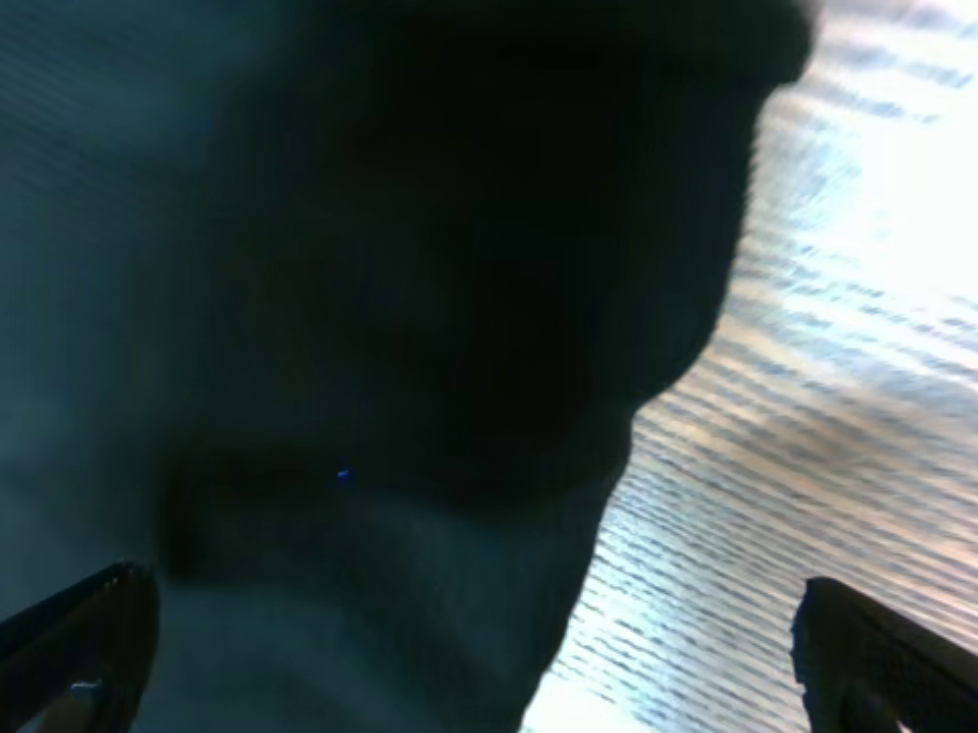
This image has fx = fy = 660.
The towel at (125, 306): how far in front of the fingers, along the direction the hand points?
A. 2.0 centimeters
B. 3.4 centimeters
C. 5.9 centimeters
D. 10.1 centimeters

B.

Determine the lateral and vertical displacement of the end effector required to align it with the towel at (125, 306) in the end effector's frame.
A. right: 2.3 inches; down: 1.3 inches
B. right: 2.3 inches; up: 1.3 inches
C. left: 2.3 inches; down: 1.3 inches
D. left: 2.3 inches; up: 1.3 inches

D.

